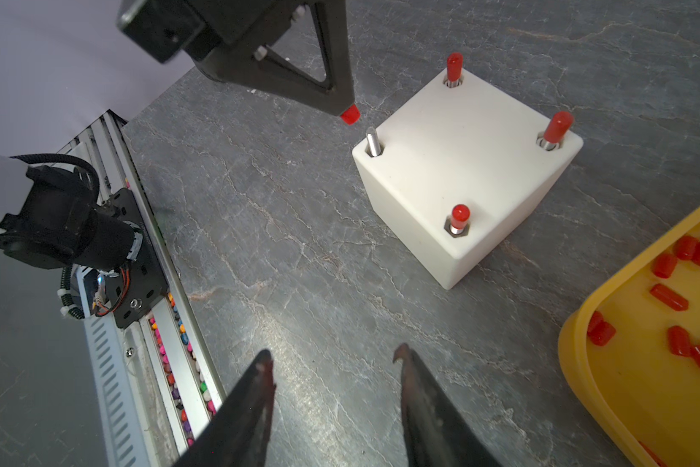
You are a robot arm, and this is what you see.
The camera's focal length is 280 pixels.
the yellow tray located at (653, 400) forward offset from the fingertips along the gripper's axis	6.0 centimeters
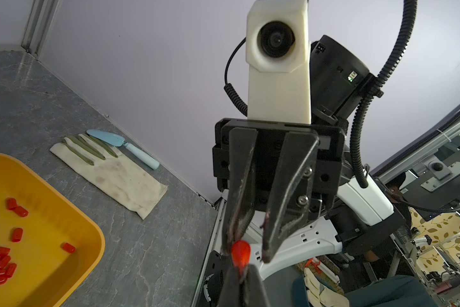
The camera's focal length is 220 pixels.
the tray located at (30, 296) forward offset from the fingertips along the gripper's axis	13.2 centimeters
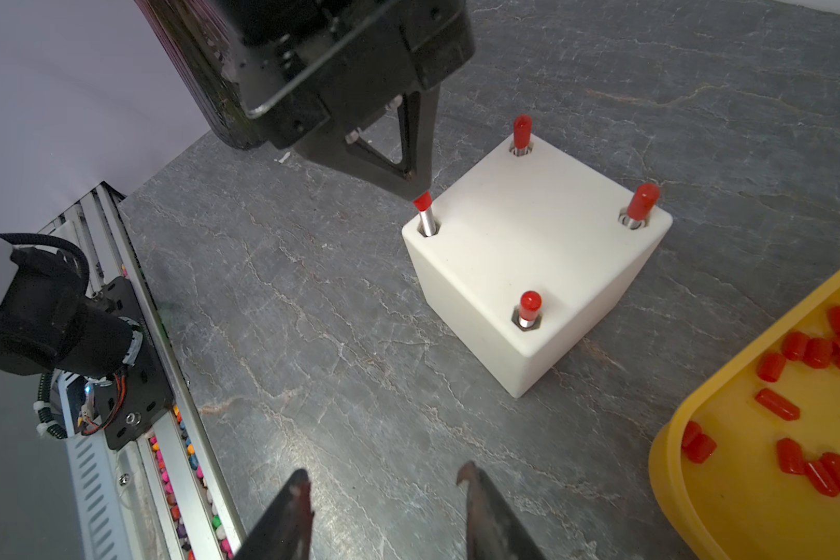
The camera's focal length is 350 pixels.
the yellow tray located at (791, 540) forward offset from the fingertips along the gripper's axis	5.8 centimeters
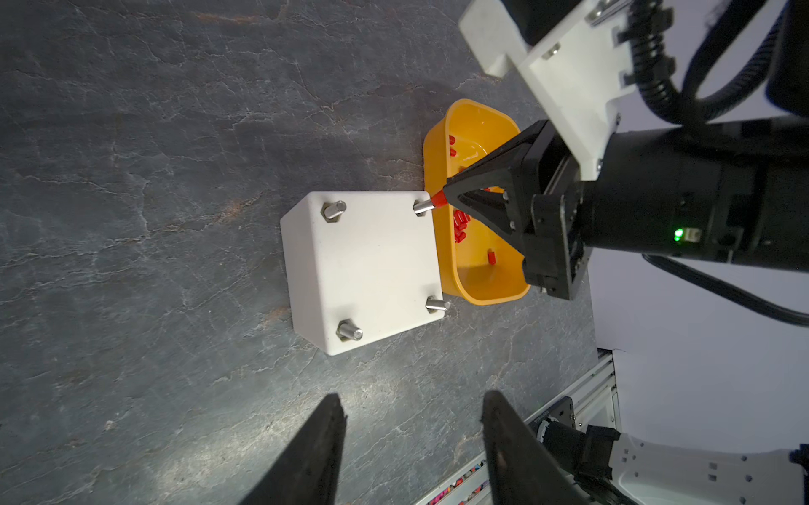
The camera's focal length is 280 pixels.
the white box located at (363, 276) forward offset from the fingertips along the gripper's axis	11.7 centimeters
